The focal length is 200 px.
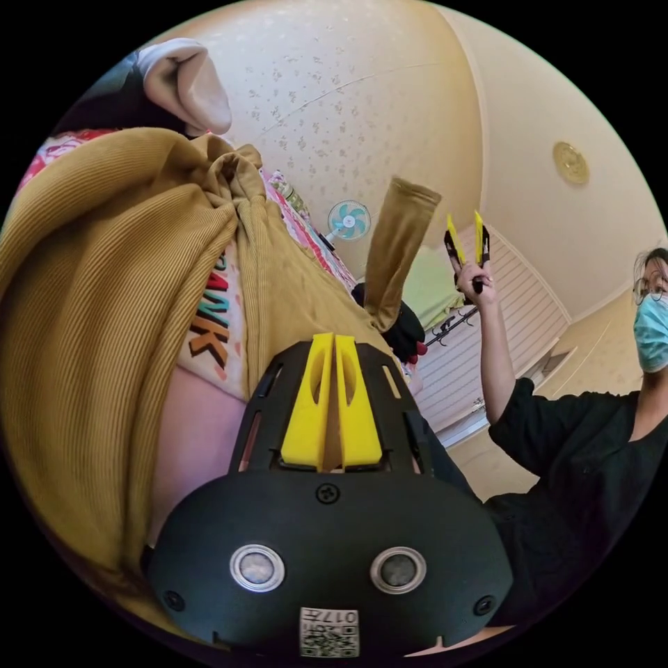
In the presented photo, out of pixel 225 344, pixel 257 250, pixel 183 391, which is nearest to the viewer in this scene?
pixel 183 391

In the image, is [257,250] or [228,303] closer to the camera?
[228,303]

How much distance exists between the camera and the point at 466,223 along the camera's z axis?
252.7 cm

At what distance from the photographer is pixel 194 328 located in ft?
0.274

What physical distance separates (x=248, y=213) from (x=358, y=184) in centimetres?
199.6

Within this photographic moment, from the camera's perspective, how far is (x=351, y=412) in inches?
3.01

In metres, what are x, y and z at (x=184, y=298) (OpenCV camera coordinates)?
(-0.076, -0.021, 0.079)

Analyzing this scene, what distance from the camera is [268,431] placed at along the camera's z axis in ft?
0.221

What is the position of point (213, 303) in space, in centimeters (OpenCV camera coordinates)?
(-7.3, -2.2, 10.1)

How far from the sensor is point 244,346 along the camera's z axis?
11.1 centimetres

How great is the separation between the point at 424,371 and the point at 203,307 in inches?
113.13

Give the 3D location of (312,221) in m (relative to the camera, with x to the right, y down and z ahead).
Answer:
(-0.245, -1.182, 1.725)

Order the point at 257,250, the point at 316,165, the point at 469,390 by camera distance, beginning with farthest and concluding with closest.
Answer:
the point at 469,390 > the point at 316,165 > the point at 257,250

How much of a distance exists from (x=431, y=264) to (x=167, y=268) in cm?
298.7

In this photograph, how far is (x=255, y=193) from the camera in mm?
170

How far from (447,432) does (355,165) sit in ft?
9.773

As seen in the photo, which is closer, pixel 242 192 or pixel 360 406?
pixel 360 406

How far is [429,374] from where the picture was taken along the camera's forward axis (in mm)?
2588

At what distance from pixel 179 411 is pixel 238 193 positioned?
9.07 inches

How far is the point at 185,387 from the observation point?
0.232 ft

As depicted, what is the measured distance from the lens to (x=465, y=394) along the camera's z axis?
7.507ft

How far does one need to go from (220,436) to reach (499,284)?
3404mm

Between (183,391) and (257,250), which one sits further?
(257,250)
